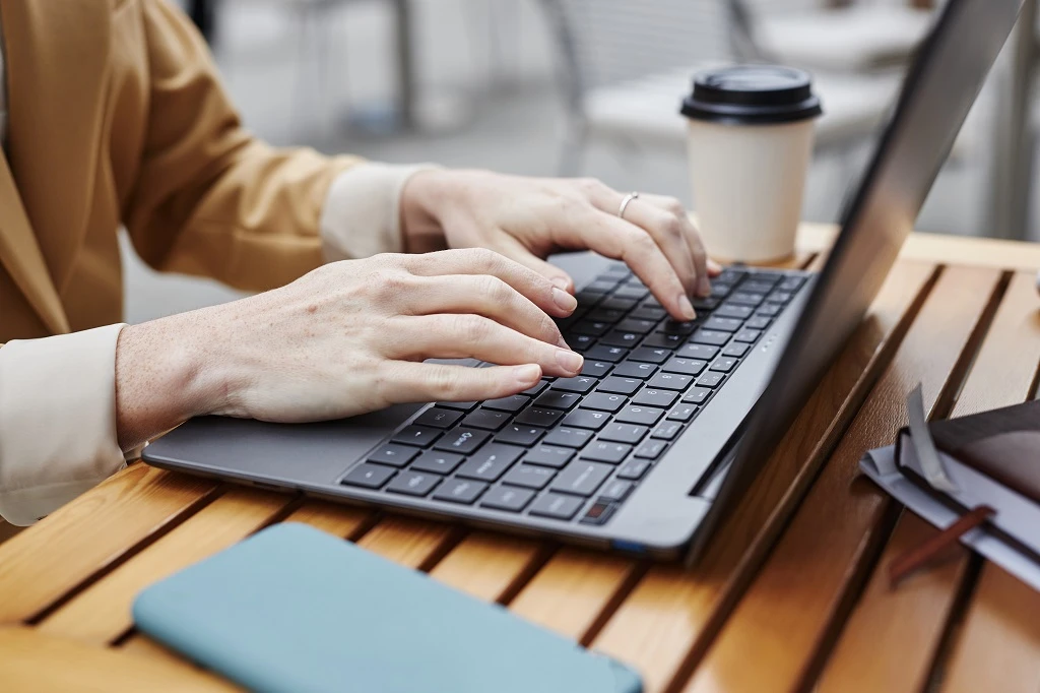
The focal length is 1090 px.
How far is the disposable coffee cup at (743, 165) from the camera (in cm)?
94.5
